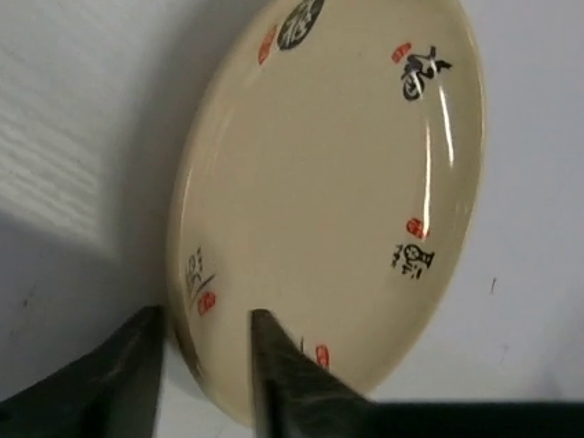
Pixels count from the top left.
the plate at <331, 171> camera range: 18 centimetres.
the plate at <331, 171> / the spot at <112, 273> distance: 8 centimetres.
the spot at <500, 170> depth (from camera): 29 centimetres.
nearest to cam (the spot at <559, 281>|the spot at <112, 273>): The spot at <112, 273>.
